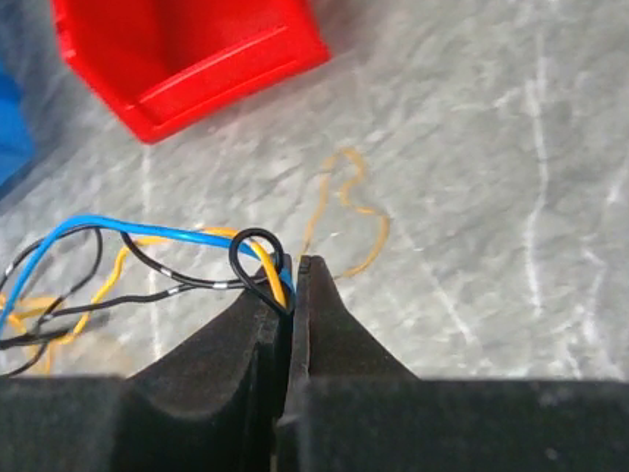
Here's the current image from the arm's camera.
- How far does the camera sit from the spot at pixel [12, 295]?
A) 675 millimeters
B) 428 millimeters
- B) 428 millimeters
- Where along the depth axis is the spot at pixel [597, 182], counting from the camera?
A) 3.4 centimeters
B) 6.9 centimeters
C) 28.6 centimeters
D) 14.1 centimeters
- C) 28.6 centimeters
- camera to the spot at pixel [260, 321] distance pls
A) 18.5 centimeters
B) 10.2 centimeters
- B) 10.2 centimeters
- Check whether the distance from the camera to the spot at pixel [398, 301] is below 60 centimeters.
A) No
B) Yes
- B) Yes
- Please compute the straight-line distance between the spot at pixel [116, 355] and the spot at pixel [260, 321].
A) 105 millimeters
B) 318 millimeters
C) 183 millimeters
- B) 318 millimeters
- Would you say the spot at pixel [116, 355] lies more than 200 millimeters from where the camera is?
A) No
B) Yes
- B) Yes
